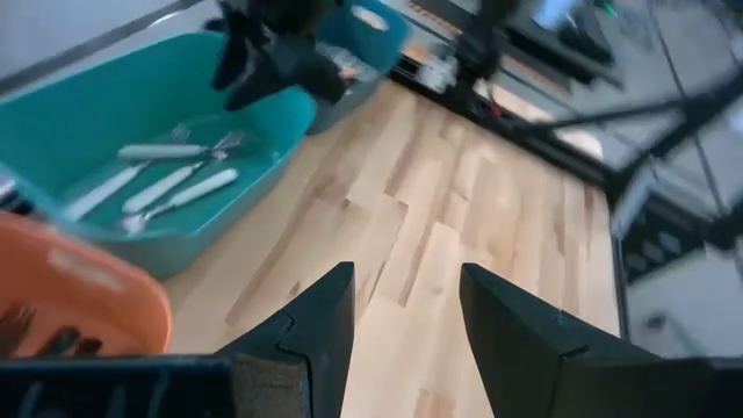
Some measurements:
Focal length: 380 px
Input: Along the gripper's forward direction, how far do the fingertips have left to the handle at pixel x=225, y=175? Give it in mm. No need to be exact.
Output: 365
Input: Along the gripper's forward direction, how far do the fingertips have left to the teal bin at pixel x=120, y=105? Give it in mm. No need to be exact.
Output: 325
Input: What vertical correction in the tool frame aligns the tool tip with the teal bin at pixel x=120, y=105? Give it in mm. No need to be exact.
Output: up: 27
